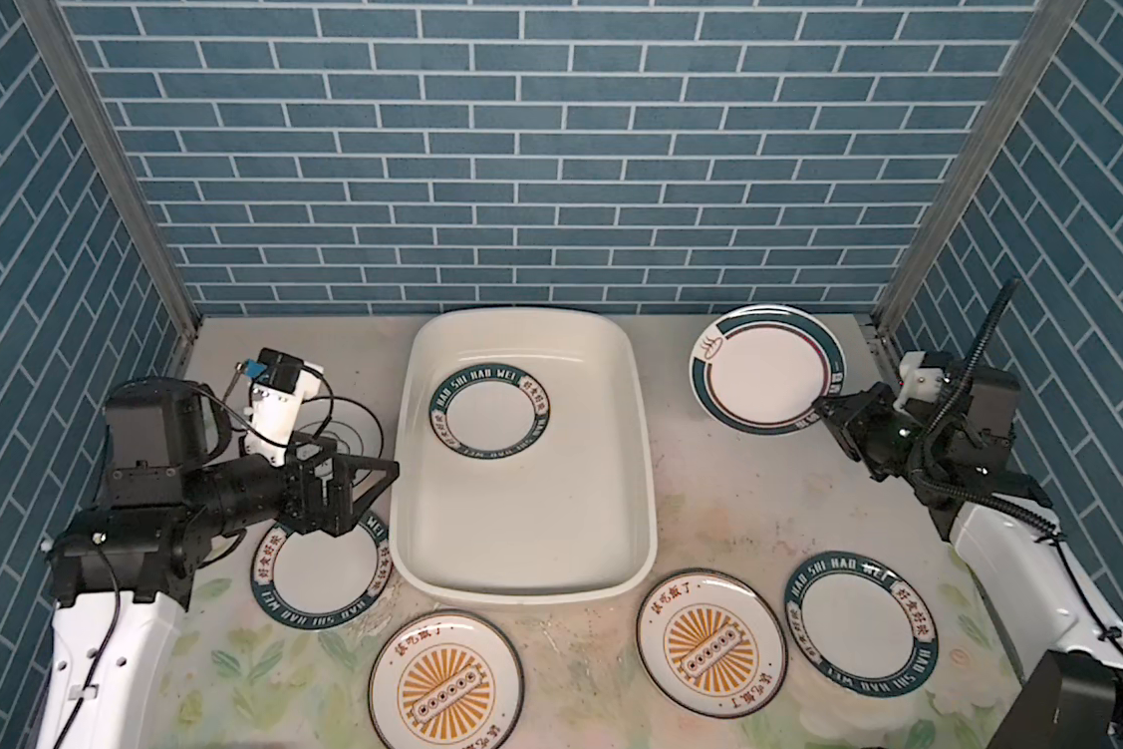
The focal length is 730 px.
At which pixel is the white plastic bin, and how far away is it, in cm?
(570, 520), 99.4 cm
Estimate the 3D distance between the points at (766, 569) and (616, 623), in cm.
21.4
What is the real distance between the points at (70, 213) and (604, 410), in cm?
77.7
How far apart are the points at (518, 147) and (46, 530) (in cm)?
78.0
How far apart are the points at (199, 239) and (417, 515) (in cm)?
56.4
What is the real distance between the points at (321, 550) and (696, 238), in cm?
72.0
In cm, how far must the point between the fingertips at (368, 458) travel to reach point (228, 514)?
15.2
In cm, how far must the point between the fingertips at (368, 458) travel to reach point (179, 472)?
20.0
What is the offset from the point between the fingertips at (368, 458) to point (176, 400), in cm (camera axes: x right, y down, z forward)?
-10.8, -5.8, -16.2
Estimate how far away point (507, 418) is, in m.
1.104
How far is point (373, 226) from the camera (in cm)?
113.0
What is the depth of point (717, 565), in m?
0.964
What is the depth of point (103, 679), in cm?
42.9
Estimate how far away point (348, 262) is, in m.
1.183
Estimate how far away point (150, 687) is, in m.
0.453
